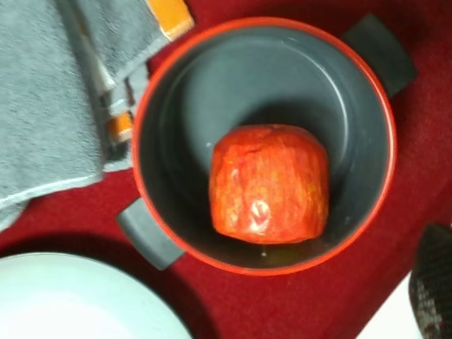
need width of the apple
2.6 inches

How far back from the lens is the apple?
11.2 inches

